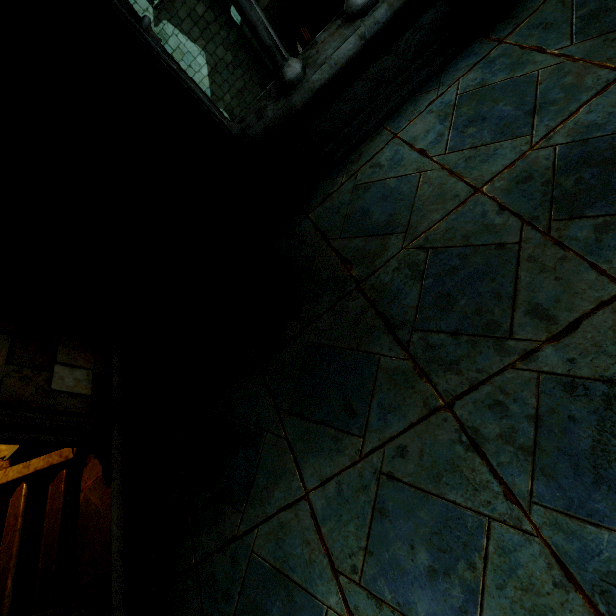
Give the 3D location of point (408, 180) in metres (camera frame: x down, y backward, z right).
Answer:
(-1.35, -3.36, 1.07)

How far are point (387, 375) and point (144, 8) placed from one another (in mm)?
14290

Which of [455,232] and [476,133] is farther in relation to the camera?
[476,133]

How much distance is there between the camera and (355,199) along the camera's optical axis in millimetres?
3681

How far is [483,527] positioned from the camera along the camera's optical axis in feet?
6.42

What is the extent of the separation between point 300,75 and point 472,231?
2439 millimetres

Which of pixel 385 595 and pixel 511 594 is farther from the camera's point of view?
pixel 385 595

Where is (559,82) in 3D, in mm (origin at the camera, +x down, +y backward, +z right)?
(-2014, -2840, 2260)

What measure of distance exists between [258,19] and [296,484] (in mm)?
4265

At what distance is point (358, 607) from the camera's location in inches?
84.6

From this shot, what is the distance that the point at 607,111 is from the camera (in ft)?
8.26

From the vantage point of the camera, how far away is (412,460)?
7.59 ft

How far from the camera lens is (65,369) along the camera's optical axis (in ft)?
13.2

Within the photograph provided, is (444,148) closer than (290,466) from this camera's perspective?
No

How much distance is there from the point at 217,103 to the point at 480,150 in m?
13.1

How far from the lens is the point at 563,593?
1676 mm

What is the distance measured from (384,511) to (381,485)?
16 cm

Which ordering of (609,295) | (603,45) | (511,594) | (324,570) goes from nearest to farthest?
(511,594) → (609,295) → (324,570) → (603,45)

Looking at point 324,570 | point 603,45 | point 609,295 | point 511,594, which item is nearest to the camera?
point 511,594

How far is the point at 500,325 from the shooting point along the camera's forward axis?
2.34 meters

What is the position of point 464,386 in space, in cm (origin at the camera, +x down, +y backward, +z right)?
(58, -231, 115)

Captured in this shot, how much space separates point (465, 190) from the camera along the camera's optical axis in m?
2.94

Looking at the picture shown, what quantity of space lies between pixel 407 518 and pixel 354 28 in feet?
14.6
